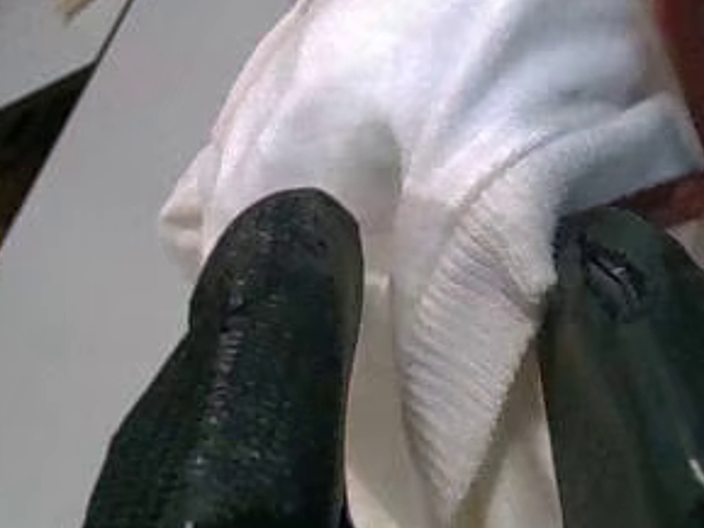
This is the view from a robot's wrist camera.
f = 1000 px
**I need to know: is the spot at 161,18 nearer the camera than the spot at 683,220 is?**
no

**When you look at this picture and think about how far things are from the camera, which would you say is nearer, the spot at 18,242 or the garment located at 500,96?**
the garment located at 500,96

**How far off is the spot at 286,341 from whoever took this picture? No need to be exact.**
3 inches

